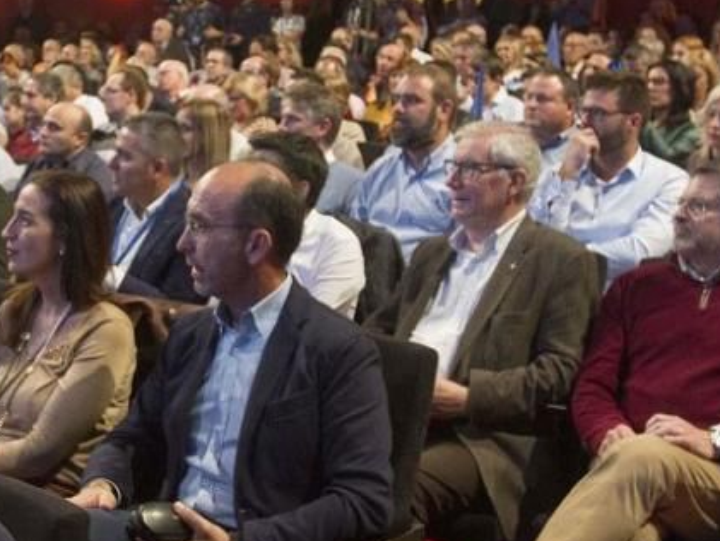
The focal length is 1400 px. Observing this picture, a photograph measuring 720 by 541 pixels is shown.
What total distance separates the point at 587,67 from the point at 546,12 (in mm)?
4752

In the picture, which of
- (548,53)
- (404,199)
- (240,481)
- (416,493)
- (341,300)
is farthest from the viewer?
(548,53)

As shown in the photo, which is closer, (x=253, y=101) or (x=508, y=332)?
(x=508, y=332)

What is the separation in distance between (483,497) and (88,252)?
1.00 meters

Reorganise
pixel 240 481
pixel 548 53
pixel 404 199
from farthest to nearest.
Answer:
pixel 548 53 → pixel 404 199 → pixel 240 481

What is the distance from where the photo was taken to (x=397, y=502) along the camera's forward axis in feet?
8.29

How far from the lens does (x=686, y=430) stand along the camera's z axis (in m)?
2.86

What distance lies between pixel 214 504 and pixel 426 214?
226 cm

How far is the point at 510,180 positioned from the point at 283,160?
77 cm

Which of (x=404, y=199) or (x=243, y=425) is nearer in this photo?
(x=243, y=425)

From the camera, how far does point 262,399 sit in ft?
8.07

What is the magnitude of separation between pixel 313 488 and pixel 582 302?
984mm

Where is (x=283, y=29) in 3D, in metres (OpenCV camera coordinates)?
(-0.65, -2.02, 11.68)

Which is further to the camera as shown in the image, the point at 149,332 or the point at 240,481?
the point at 149,332

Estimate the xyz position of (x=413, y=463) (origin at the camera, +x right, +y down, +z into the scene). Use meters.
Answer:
(0.09, 0.34, 2.54)

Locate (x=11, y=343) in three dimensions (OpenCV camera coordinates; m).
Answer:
(-0.76, 0.16, 2.99)

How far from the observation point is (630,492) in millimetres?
2721

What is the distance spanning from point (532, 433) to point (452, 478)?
0.25 metres

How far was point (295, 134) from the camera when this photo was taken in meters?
4.13

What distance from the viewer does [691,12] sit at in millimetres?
12063

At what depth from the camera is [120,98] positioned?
6489 mm

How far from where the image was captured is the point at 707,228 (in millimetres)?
3025

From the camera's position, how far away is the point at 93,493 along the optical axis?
2525 mm
